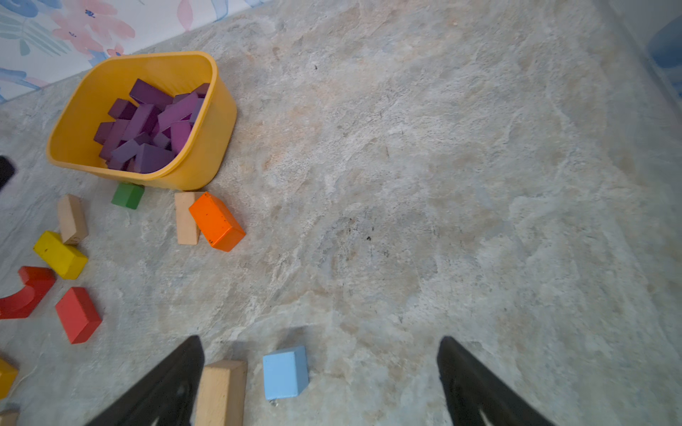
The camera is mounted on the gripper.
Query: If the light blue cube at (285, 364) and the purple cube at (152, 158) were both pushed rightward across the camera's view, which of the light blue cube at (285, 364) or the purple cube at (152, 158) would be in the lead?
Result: the light blue cube
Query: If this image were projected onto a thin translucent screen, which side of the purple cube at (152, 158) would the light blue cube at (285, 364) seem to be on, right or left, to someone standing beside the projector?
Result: right
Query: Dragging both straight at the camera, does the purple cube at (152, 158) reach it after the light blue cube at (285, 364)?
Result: yes
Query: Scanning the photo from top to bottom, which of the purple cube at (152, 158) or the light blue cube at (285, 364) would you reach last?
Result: the light blue cube
